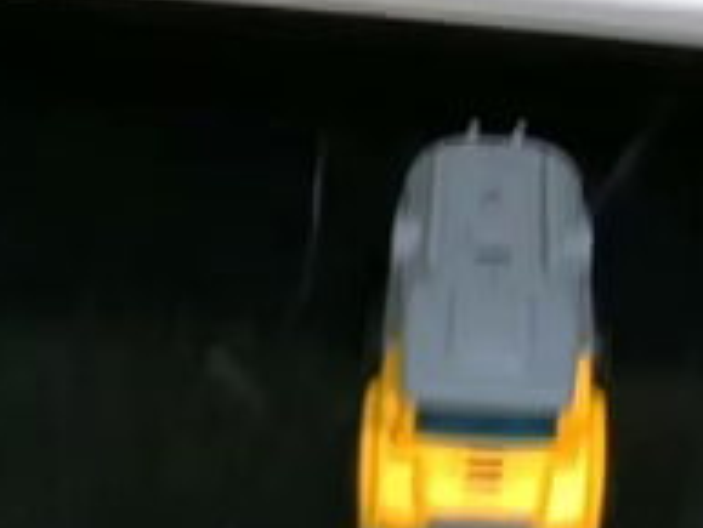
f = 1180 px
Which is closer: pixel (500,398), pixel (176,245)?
pixel (500,398)

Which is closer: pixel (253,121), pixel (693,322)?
pixel (693,322)

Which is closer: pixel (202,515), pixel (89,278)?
pixel (202,515)

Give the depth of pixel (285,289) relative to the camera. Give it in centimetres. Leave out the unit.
36.5

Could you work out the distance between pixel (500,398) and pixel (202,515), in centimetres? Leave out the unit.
9.8

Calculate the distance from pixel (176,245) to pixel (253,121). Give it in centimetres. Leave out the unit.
6.0

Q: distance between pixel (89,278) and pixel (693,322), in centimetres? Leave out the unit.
18.5

